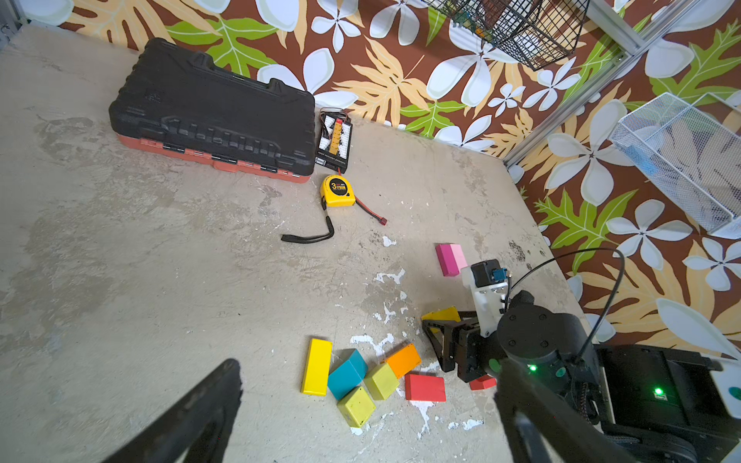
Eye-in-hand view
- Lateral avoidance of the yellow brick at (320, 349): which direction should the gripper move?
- right
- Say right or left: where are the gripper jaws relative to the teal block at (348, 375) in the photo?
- right
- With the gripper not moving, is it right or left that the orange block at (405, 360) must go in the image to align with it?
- left
